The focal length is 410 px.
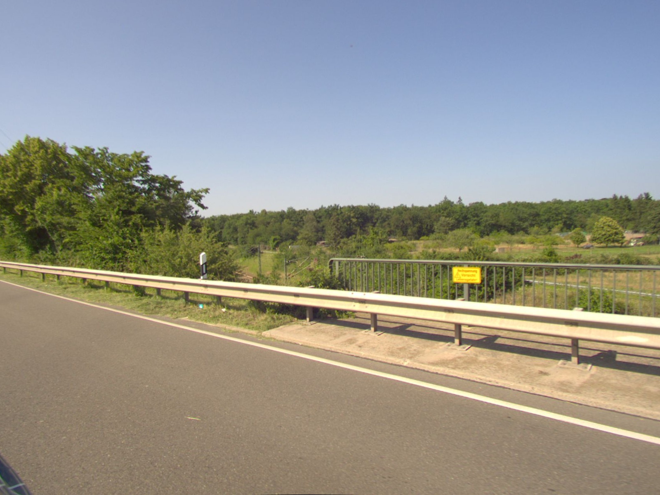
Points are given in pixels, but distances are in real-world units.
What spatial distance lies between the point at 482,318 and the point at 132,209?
40.6 m

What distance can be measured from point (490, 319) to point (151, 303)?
148 ft

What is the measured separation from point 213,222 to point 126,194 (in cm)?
3181

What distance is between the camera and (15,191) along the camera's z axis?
27.9m

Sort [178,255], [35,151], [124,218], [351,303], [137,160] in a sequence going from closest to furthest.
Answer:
[178,255] < [124,218] < [137,160] < [35,151] < [351,303]

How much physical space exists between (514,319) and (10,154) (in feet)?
158

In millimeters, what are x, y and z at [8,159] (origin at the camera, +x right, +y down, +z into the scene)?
(-22788, -6064, 28038)

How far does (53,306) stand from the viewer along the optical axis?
33.3 ft

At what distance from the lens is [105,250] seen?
19123mm

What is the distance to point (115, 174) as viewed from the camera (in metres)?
22.9

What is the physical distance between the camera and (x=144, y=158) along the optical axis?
23.3 m

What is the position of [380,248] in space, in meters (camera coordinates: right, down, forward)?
(9.01, 0.09, 74.38)

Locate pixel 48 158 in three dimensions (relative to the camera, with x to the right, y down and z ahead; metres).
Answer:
(-20.20, -6.22, 28.54)

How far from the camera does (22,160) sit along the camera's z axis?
28.7 metres

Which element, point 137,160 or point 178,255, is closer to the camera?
point 178,255

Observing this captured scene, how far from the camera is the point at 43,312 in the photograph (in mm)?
8982

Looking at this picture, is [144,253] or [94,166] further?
[94,166]

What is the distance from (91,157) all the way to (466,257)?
4560 centimetres

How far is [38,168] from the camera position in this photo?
91.4 feet

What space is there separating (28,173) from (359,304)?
49.8 metres

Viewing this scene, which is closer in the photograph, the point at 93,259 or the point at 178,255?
the point at 178,255

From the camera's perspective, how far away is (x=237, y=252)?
17.9 meters

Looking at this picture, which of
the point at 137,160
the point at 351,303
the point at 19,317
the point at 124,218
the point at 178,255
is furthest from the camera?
the point at 351,303
